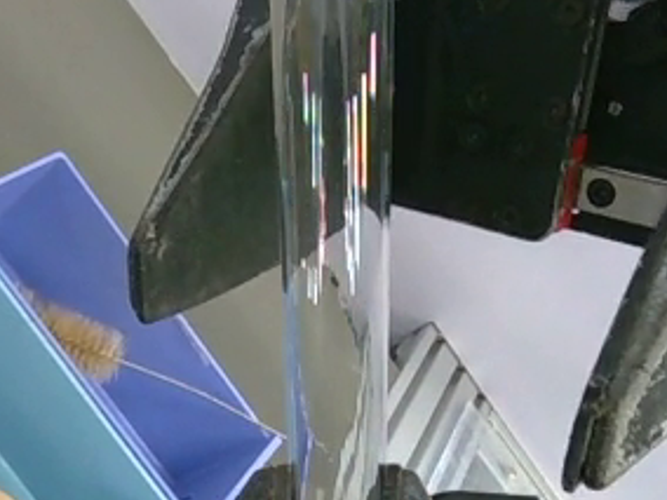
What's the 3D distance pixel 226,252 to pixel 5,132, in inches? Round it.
About 15 inches
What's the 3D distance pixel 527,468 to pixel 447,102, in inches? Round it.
About 24 inches
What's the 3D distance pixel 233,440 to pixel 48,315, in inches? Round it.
About 4 inches
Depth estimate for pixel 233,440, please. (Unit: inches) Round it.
About 17 inches
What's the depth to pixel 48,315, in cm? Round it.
About 41 centimetres
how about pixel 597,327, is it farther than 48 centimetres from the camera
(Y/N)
Y
